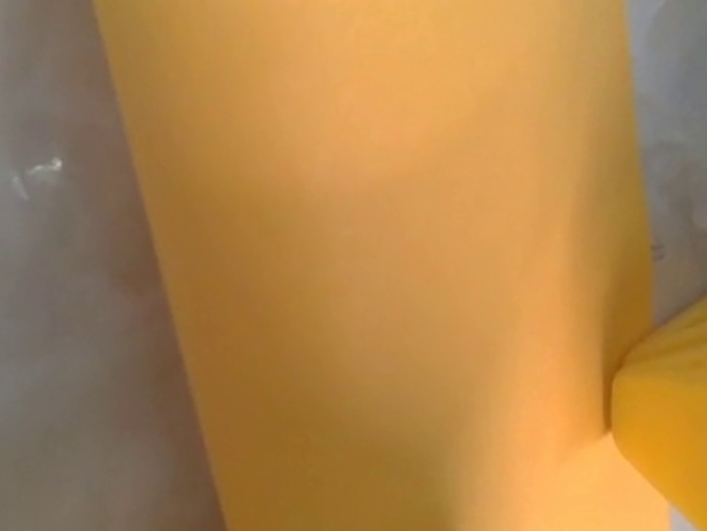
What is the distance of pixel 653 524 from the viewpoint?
0.138 metres

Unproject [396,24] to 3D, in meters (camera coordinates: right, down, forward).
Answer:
(0.005, -0.028, 0.094)

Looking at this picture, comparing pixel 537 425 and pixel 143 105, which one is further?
pixel 537 425

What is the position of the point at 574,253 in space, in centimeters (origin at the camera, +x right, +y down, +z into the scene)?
(3.4, -0.2, 11.9)

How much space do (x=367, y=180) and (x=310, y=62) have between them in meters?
0.015

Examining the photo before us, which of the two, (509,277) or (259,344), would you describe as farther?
(509,277)

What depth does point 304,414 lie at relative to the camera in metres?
0.092

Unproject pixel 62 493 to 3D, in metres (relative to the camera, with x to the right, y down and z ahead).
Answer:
(-0.033, 0.026, 0.082)

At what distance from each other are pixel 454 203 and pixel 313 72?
0.087ft

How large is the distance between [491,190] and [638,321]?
0.042 m

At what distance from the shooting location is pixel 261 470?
0.091 m

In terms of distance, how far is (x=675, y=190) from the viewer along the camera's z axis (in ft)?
0.437

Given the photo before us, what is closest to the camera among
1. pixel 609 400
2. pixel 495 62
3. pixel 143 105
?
pixel 143 105

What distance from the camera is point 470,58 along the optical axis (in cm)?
10.2

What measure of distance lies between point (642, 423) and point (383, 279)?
0.170ft

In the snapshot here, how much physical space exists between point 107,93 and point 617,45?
78 millimetres

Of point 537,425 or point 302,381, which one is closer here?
point 302,381

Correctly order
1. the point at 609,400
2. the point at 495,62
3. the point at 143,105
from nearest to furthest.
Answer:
the point at 143,105, the point at 495,62, the point at 609,400

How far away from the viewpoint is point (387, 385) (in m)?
0.098

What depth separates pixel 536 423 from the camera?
0.385ft

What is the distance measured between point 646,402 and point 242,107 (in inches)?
2.98

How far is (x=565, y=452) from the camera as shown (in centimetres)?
12.2

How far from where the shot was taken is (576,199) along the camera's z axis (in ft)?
0.386
